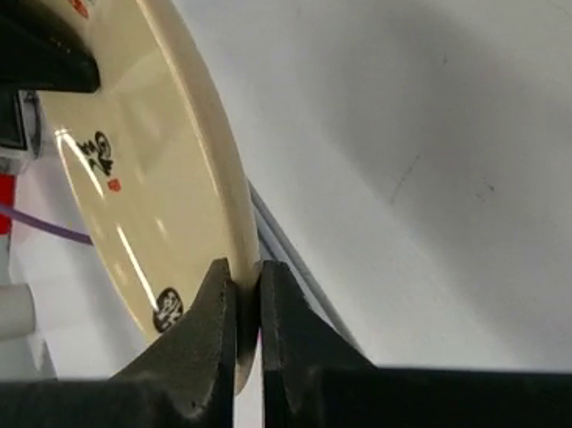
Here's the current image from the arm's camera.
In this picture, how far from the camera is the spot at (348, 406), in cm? about 3.4 cm
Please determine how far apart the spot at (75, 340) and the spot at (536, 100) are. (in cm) about 65.1 cm
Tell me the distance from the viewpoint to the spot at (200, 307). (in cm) about 10.8 cm
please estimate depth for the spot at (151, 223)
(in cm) about 20.9 cm
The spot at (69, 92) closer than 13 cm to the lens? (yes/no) no
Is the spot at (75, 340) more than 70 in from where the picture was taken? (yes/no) no
